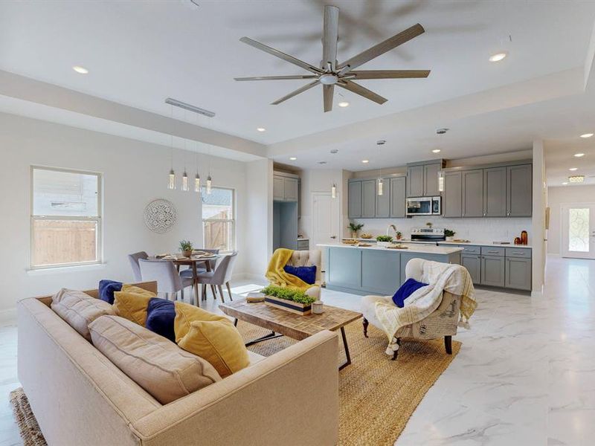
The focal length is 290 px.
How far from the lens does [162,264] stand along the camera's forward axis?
394cm

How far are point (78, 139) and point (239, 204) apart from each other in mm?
3115

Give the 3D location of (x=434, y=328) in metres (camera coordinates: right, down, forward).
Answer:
(1.27, 0.99, 2.79)

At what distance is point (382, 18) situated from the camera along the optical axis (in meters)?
2.44

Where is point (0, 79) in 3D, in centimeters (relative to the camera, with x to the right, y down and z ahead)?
(-335, -162, 320)

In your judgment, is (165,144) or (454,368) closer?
(454,368)

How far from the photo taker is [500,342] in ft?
10.6

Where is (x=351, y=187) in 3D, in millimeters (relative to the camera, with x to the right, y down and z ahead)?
(1392, -924, 7759)

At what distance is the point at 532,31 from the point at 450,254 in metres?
2.79

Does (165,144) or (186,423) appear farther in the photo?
(165,144)

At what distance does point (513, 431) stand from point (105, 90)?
5204 mm

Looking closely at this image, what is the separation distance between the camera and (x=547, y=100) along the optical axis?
3.44m

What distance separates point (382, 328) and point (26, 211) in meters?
4.83

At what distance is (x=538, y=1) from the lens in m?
2.27

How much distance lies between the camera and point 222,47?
9.26 feet

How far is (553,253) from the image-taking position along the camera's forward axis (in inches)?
434

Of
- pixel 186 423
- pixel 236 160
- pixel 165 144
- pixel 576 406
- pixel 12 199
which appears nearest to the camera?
pixel 186 423

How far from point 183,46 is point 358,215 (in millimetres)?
5723

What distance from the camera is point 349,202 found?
7808mm

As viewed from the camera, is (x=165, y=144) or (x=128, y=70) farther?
(x=165, y=144)

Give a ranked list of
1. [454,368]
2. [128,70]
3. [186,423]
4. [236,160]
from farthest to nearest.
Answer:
[236,160] > [128,70] > [454,368] > [186,423]

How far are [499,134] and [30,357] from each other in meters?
6.05

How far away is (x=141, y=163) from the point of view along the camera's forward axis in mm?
5064
